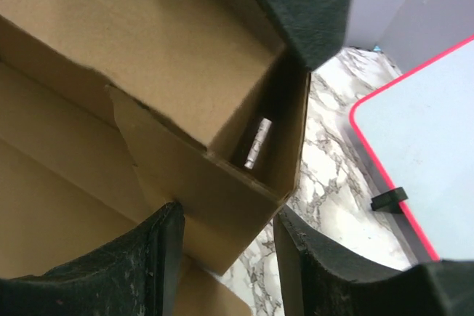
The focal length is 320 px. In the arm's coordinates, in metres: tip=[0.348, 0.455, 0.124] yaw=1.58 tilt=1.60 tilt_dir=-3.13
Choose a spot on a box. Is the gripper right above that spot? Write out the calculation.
Box: at (160, 47)
Going straight down, the gripper lands at: (227, 208)
Error right in the picture ≈ -0.041 m
Error up in the picture ≈ 0.001 m
Picture right, in the arm's axes = (cos(yaw), sin(yaw)) = (cos(1.58), sin(1.58)) = (-0.009, 1.000)
Picture up, in the arm's axes = (-sin(yaw), cos(yaw)) = (-1.000, -0.009)
Move = error right × picture right + error up × picture up = -0.041 × (-0.009, 1.000) + 0.001 × (-1.000, -0.009) = (-0.001, -0.041) m
Goal = tip + move = (0.348, 0.455) + (-0.001, -0.041) = (0.347, 0.414) m
Distance to move = √((-0.001)² + (-0.041)²) = 0.041 m
Lined up (within 0.02 m)? 0.041 ≥ 0.02, so no
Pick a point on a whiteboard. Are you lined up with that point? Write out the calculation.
Whiteboard: at (448, 125)
Going straight down, the gripper lands at: (227, 208)
Error right in the picture ≈ 0.229 m
Error up in the picture ≈ 0.153 m
Picture right, in the arm's axes = (cos(yaw), sin(yaw)) = (cos(1.58), sin(1.58)) = (-0.009, 1.000)
Picture up, in the arm's axes = (-sin(yaw), cos(yaw)) = (-1.000, -0.009)
Move = error right × picture right + error up × picture up = 0.229 × (-0.009, 1.000) + 0.153 × (-1.000, -0.009) = (-0.155, 0.228) m
Goal = tip + move = (0.348, 0.455) + (-0.155, 0.228) = (0.193, 0.683) m
Distance to move = √((-0.155)² + 0.228²) = 0.276 m
Lined up (within 0.02 m)? 0.276 ≥ 0.02, so no
